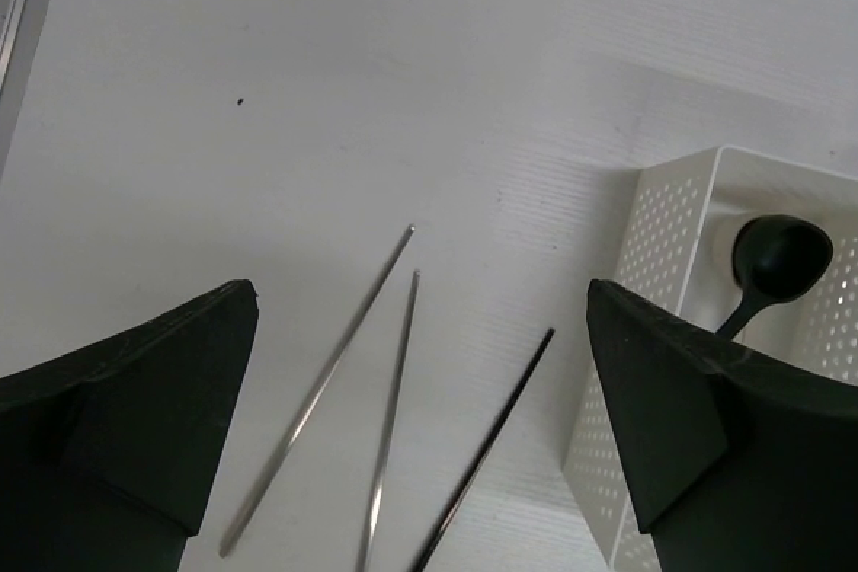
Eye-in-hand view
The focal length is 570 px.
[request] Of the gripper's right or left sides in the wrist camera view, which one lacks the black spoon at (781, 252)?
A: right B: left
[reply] B
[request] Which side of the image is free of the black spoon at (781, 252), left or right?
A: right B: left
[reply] B
